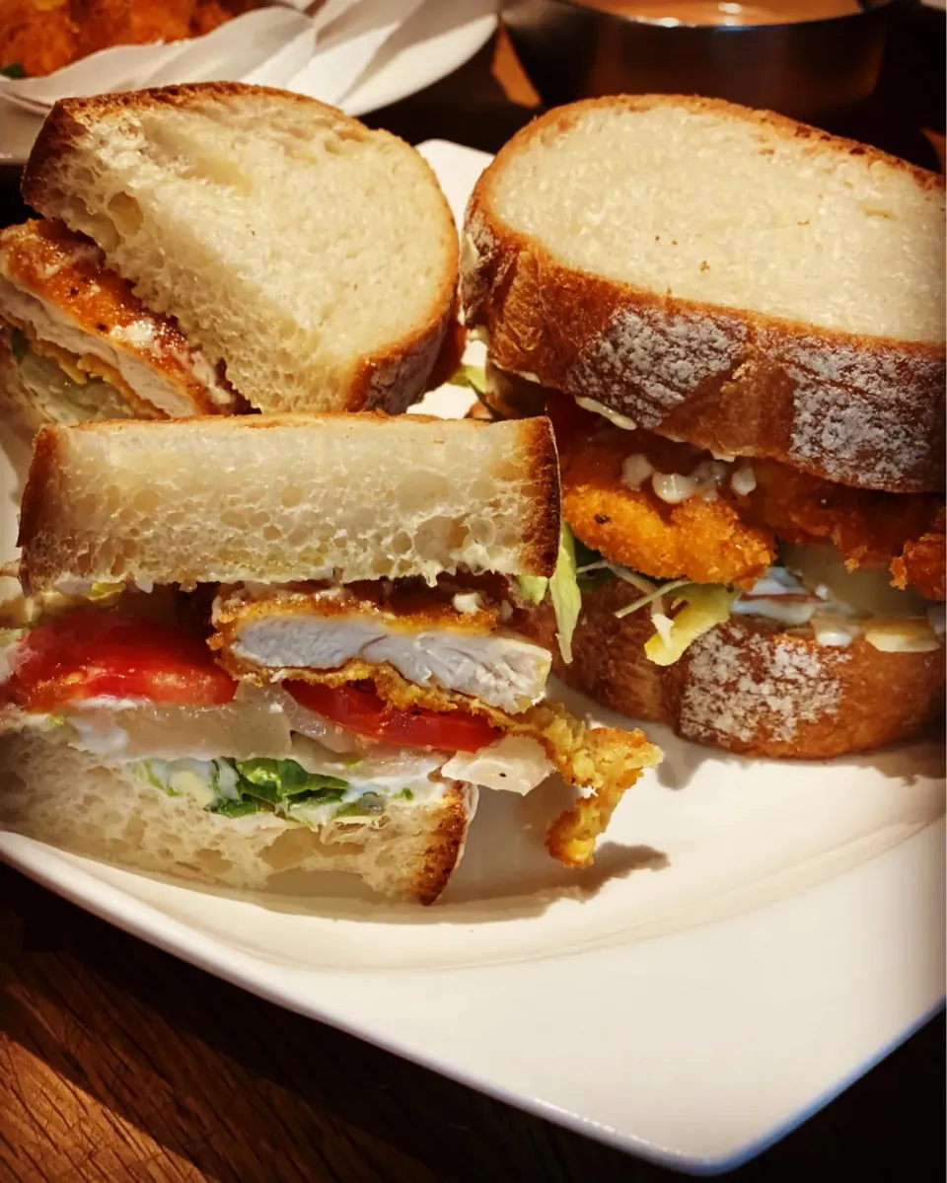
Can you tell if the sandwich at pixel (731,411) is closer to the camera than the top bread slice at pixel (289,499)? Answer yes or no. Answer: no
what's the real distance the top bread slice at pixel (289,499) to the sliced chicken breast at pixel (385,640)
Roughly is fine. Answer: approximately 3 centimetres
Check which of the surface at (226,454) and the surface at (574,196) is farther from the camera. Answer: the surface at (574,196)
The sliced chicken breast at pixel (385,640) is how far from the camera? Roughly is fine. Answer: approximately 27 centimetres
Depth to the surface at (634,534), please. Roughly is fine. Answer: approximately 31 centimetres
How far into the scene is the surface at (210,182), counting from the camera? Roughly is fine. Answer: approximately 36 centimetres
